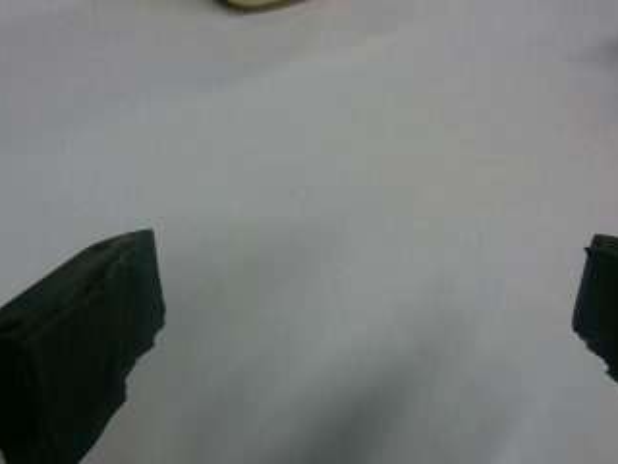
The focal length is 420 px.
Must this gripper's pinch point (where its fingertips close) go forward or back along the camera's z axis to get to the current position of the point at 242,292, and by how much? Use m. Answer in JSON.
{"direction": "forward", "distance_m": 0.029}

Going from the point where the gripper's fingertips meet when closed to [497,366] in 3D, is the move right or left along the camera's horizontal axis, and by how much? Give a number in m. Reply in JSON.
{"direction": "right", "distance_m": 0.050}

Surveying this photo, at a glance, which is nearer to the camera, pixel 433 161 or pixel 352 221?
pixel 352 221

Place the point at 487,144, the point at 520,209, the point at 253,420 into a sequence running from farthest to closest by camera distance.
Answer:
the point at 487,144, the point at 520,209, the point at 253,420

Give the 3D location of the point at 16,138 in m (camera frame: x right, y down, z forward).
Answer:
(-0.109, -0.035, 0.161)

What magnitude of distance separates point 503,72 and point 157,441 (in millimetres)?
262

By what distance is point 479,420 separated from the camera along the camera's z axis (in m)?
0.131

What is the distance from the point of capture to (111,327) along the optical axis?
71 mm

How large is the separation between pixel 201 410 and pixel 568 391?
0.403 ft

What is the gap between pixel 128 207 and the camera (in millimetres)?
152

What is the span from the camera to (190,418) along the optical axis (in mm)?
118

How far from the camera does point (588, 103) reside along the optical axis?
0.820ft

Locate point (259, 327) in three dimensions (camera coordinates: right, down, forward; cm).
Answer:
(-1.6, 3.1, 13.6)

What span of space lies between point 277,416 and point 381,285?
0.058 metres

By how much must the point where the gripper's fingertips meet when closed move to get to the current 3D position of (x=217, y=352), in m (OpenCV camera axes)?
(-0.043, 0.029, 0.016)

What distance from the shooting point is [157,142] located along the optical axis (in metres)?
0.172

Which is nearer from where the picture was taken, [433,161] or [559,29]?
[433,161]

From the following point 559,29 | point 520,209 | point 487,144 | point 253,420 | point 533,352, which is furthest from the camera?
point 559,29

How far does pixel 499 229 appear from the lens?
7.01 inches

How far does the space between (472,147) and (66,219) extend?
0.178m

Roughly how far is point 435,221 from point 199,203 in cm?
9.5

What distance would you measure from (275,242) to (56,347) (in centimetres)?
9.9

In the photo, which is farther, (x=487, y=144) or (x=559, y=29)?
(x=559, y=29)

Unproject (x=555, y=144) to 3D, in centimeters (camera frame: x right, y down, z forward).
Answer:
(13.3, -4.8, 22.0)

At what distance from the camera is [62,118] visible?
0.170 metres

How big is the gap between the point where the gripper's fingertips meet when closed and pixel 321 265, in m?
0.041

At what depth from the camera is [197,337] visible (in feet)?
0.429
